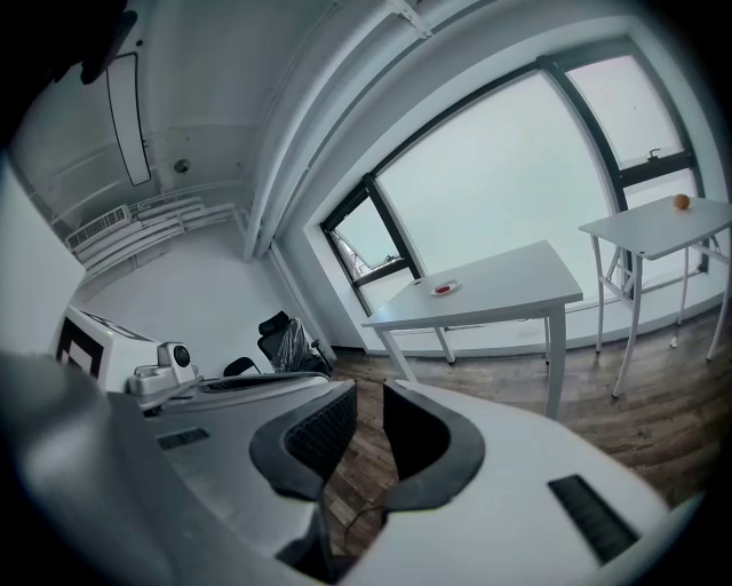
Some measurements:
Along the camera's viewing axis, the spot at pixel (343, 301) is two hundred five centimetres out.
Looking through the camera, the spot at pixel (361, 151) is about one hundred six centimetres away.
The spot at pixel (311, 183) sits one hundred forty-nine centimetres from the camera.
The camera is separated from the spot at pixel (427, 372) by one hundred thirty-six centimetres.
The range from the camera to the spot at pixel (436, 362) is one hundred forty-three centimetres.
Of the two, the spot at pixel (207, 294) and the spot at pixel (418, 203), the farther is the spot at pixel (207, 294).
